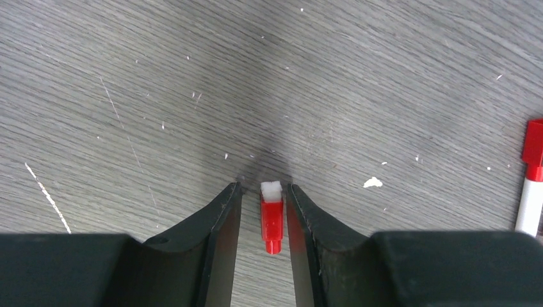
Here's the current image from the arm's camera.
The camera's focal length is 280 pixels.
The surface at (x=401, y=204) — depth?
approx. 6.4 in

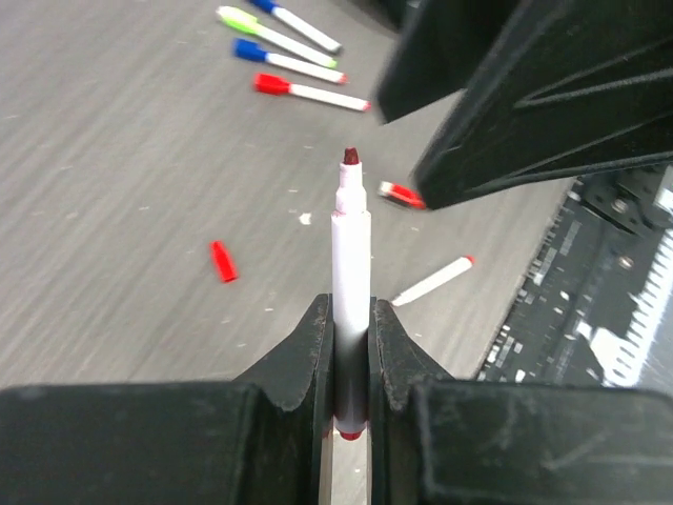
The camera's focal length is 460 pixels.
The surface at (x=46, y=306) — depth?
approx. 13.6 in

